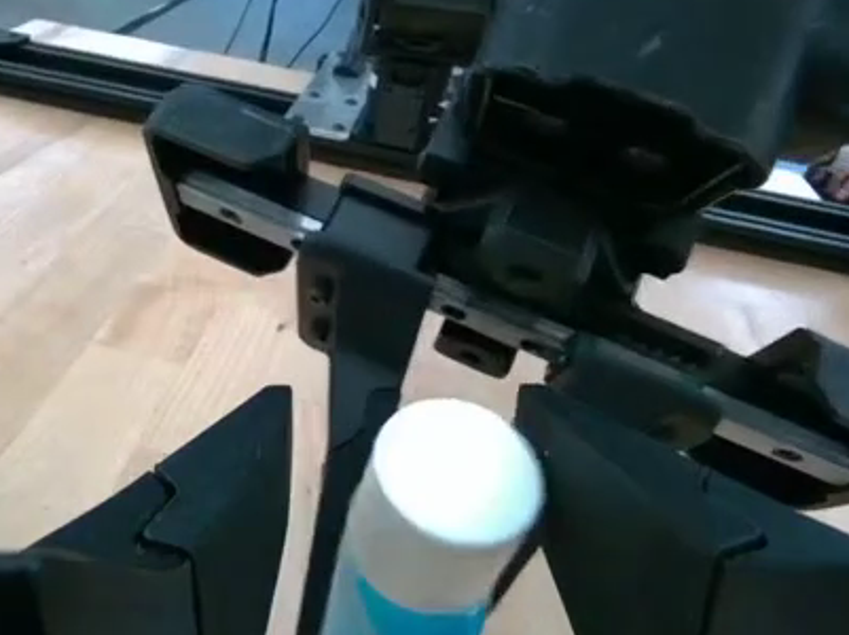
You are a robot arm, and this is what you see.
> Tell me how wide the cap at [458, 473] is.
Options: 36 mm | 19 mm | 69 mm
19 mm
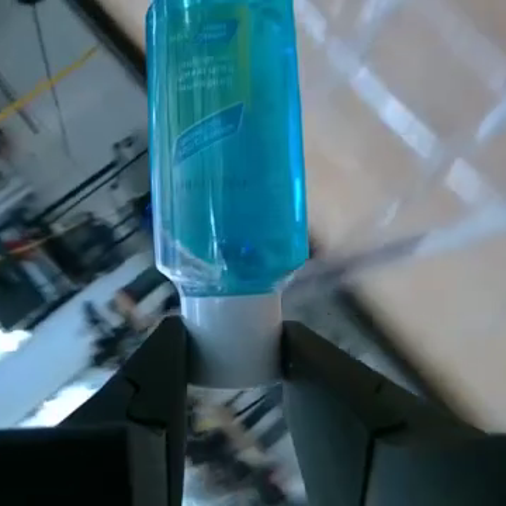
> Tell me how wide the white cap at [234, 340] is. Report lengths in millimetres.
17 mm
